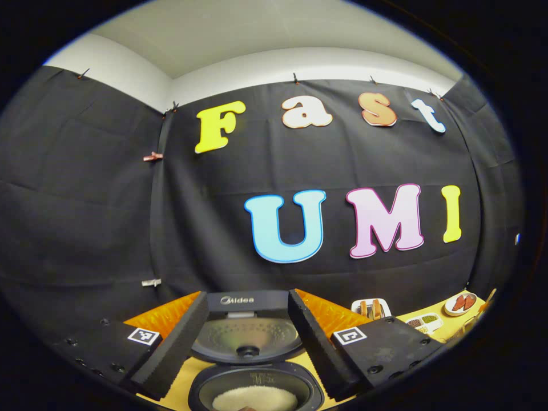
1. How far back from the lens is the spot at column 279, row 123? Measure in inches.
31.1
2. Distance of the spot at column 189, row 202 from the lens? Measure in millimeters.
807
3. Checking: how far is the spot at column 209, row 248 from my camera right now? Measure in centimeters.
75.2
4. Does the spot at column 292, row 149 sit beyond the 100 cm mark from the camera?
Nope
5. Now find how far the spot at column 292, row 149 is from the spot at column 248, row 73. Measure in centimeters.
73.5
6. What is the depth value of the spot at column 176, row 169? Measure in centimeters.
86.4
